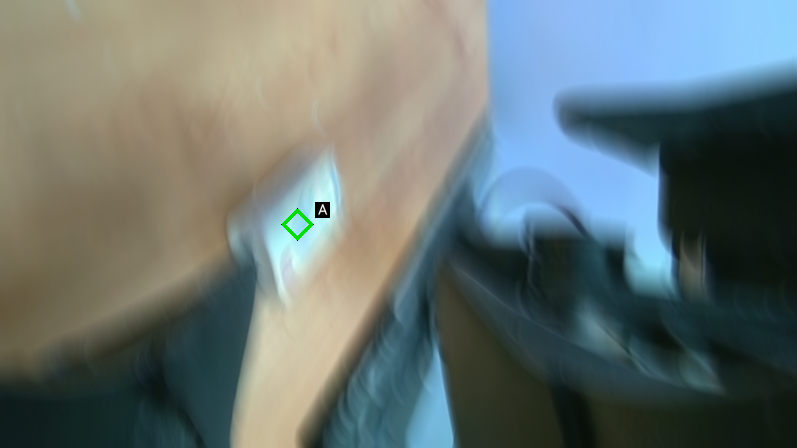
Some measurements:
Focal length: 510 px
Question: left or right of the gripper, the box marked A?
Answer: left

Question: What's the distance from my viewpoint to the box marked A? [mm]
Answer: 193 millimeters

